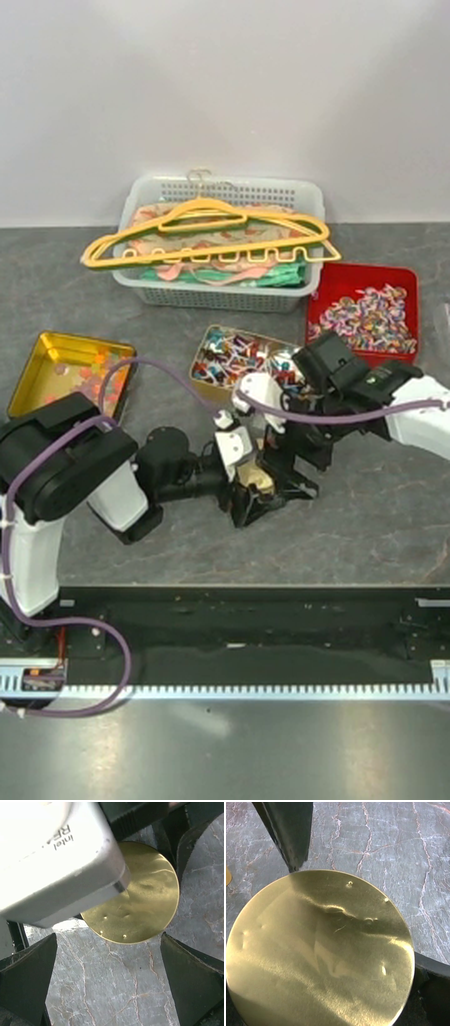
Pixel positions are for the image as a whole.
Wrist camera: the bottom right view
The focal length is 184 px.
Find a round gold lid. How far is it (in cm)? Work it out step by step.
Pixel: (317, 947)
Opposite edges: (226, 948), (413, 948)
Apparent size = 413 - 226 = 187 px
True size ≈ 8.0 cm
Depth = focal length × true size / apparent size = 184 × 8.0 / 187 = 7.9 cm
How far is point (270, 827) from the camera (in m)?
0.079
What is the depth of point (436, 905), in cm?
18.1
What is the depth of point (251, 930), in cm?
8.1
